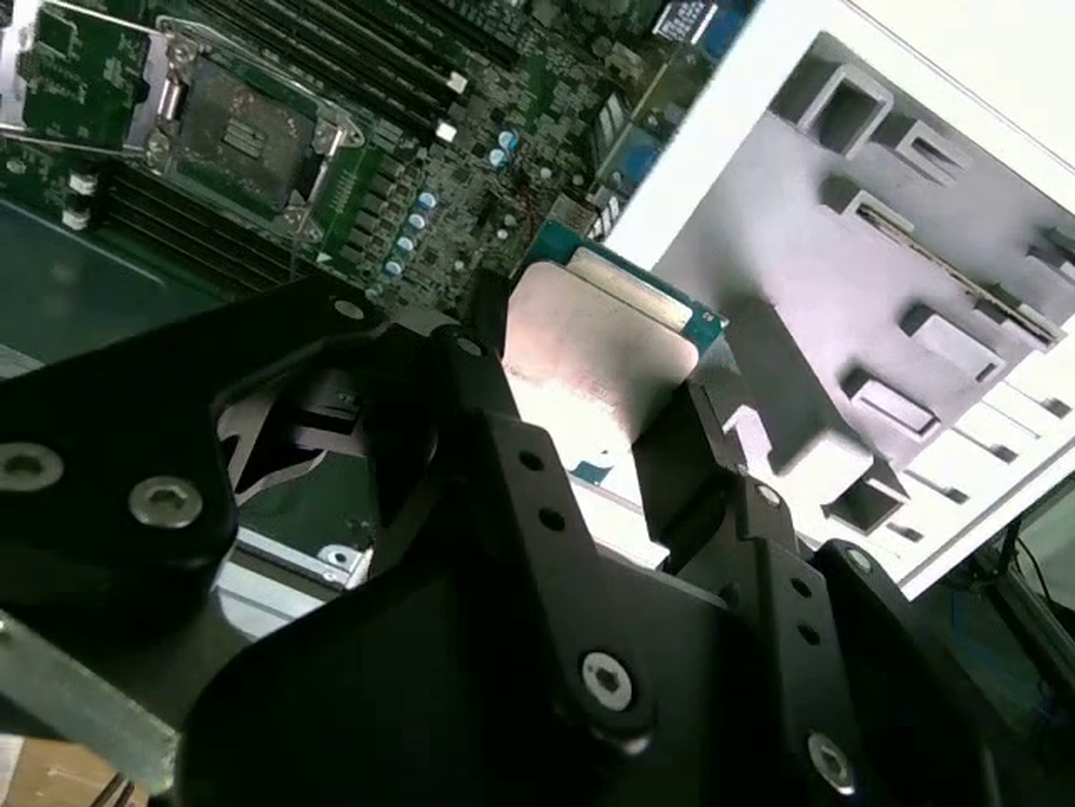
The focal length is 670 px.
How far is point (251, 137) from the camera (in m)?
0.322
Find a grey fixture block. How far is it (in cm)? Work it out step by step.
Position in the image: (931, 332)
Opposite edges: (907, 315), (997, 375)
Apparent span = √((997 - 907)² + (375 - 315)²) = 108 px
Real span ≈ 6.3 cm
Distance = focal length · real span / apparent span = 670 · 6.3 / 108 = 39.1 cm
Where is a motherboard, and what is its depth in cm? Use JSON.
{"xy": [244, 147], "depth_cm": 32.6}
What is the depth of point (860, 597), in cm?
10.5
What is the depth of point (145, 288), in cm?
34.7
